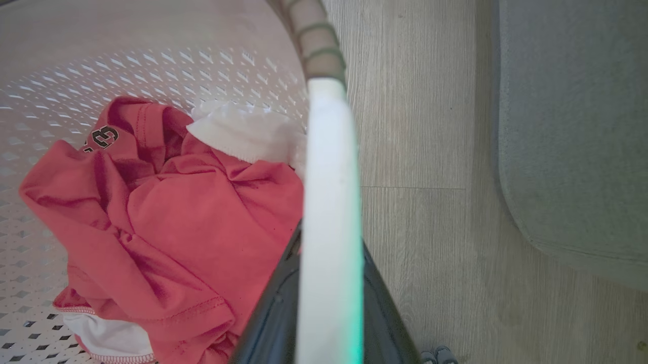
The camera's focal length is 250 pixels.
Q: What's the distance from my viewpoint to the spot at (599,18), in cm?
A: Roughly 13.5 cm.
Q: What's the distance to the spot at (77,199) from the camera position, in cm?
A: It's roughly 15.5 cm from the lens.
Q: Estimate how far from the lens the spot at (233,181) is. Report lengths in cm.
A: It's 16.7 cm away.
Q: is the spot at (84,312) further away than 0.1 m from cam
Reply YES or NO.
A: YES
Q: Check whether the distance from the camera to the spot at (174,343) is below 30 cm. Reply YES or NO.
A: YES
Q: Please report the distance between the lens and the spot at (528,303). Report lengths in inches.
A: It's about 12.5 in away.
